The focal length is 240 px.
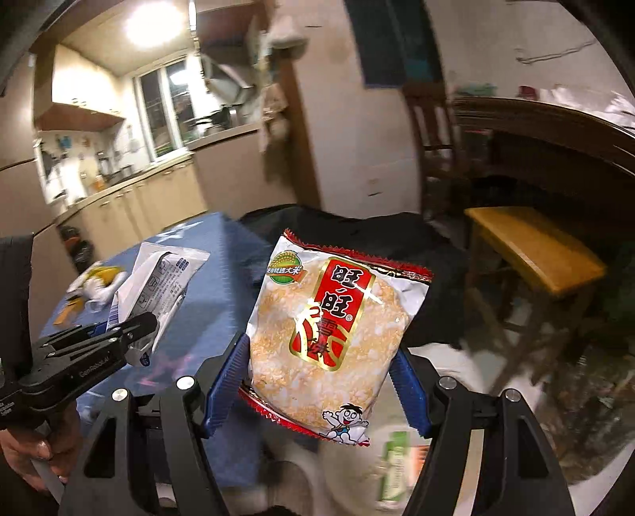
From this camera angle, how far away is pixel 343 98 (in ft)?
3.290

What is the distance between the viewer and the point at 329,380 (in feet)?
0.321

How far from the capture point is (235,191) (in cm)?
130.7

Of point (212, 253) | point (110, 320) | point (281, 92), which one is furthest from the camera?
point (281, 92)

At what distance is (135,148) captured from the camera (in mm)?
2207

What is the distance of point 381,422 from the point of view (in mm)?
436

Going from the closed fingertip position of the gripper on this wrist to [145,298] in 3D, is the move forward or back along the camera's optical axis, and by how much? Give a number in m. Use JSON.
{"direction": "forward", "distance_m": 0.052}

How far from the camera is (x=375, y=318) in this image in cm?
10.4

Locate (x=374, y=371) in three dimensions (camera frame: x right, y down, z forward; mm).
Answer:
(24, 43, 96)

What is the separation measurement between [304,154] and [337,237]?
0.458 meters

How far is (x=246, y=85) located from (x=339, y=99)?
102.7cm

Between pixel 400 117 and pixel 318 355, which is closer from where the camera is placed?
pixel 318 355

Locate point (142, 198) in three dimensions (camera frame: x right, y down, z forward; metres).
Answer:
(-1.862, -0.767, 2.023)

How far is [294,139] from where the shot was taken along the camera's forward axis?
109.3 cm

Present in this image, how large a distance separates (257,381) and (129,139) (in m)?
3.585

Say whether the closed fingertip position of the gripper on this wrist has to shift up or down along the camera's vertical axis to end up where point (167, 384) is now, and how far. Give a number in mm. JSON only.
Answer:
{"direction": "down", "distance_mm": 72}

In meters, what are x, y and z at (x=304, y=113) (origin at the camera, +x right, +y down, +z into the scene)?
(-0.059, -0.738, 0.977)

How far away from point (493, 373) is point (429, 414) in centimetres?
81.0

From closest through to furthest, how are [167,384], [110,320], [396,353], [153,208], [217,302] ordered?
1. [396,353]
2. [110,320]
3. [167,384]
4. [217,302]
5. [153,208]

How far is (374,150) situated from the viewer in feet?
3.944

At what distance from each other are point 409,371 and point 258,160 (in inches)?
55.55

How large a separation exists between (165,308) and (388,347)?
197 mm

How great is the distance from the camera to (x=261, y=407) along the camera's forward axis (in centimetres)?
10.3

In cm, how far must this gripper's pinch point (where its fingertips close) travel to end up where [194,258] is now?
15.2

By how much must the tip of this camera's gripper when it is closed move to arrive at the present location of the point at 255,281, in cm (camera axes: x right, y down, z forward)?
(-19.6, -0.1, 62.5)

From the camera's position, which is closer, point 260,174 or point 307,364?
point 307,364

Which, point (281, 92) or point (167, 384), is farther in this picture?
point (281, 92)
